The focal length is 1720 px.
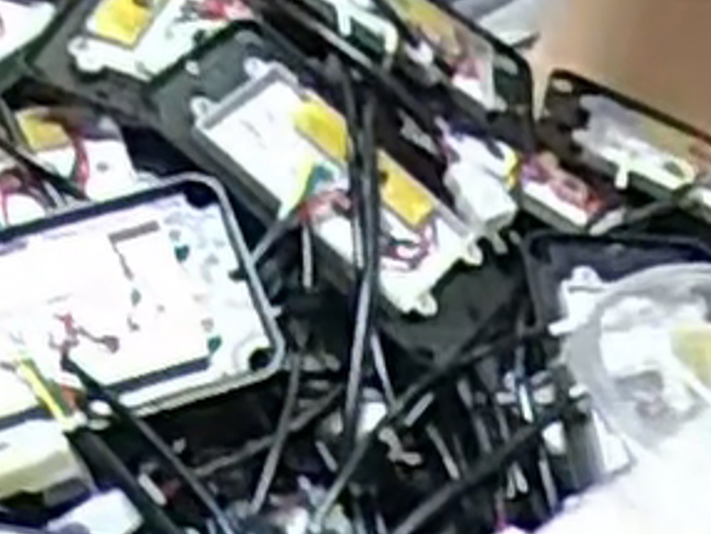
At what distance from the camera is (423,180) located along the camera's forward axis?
0.72 meters

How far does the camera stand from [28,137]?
681 mm

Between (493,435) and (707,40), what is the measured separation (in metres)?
0.52

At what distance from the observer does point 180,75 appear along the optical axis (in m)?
0.69

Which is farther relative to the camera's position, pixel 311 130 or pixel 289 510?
pixel 311 130

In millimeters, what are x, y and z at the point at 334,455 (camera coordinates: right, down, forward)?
(-8, 69, 625)

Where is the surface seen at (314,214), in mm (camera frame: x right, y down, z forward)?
(-16, -20, 664)

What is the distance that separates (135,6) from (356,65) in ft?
0.32

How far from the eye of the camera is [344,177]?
2.266ft

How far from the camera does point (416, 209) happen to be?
27.52 inches

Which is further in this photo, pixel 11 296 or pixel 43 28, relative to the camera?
pixel 43 28

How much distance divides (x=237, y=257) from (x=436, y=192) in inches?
4.46

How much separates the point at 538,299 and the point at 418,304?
0.199 feet

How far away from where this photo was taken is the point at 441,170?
2.361 feet

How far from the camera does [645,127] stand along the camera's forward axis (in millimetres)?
842

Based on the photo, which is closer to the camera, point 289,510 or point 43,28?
point 289,510

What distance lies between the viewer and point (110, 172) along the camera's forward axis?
672 millimetres

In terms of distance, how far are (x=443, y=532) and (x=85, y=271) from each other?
162 millimetres

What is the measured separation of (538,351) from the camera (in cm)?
66.7

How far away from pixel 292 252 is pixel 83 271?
0.08 metres

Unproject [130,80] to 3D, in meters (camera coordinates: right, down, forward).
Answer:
(-0.092, -0.076, 0.706)
